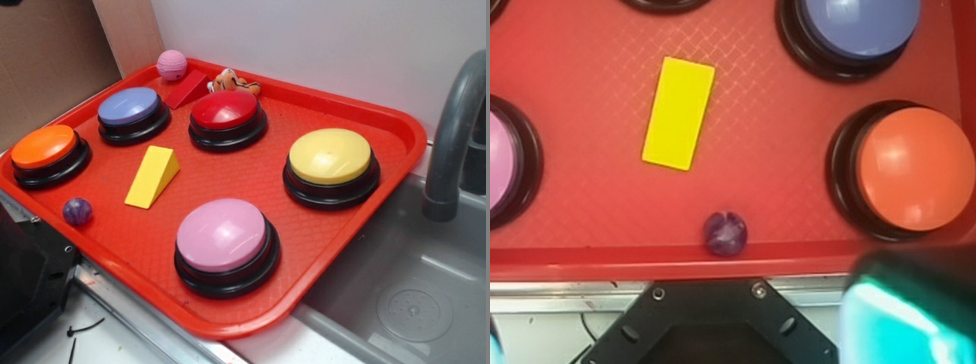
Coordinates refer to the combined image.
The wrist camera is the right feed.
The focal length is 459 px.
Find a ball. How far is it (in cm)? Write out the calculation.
Position in the image: (726, 231)
Endpoints: (725, 212), (725, 256)
Size in pixels = 256 - 212 = 44 px
Actual size ~ 2.5 cm
Depth = focal length * actual size / size in pixels = 459 * 2.5 / 44 = 26.1 cm
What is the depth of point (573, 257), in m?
0.27
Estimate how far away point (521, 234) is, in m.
0.28
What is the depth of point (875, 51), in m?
0.26
